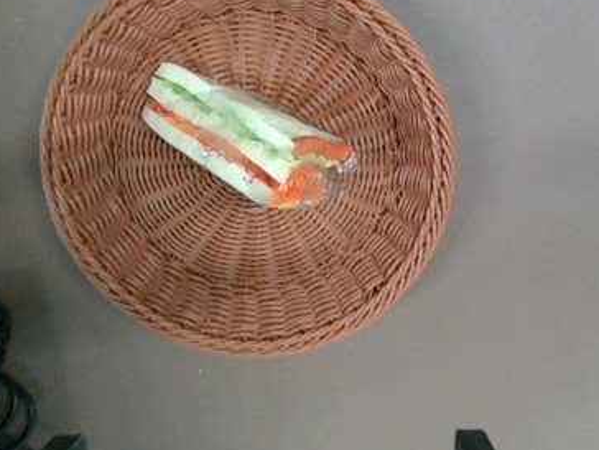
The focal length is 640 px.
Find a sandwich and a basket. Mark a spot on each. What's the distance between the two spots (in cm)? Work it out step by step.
Sandwich: at (246, 134), depth ≈ 39.9 cm
Basket: at (392, 267), depth ≈ 49.2 cm
Offset in the image plane ≈ 13.4 cm
Depth offset = 49.2 - 39.9 = 9.3 cm
Straight-line distance = sqrt(offset in the image plane^2 + depth offset^2) = sqrt(13.4^2 + 9.3^2) = 16.3 cm
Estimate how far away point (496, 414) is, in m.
0.58
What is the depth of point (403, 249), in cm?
48.9
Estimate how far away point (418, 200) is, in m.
0.48
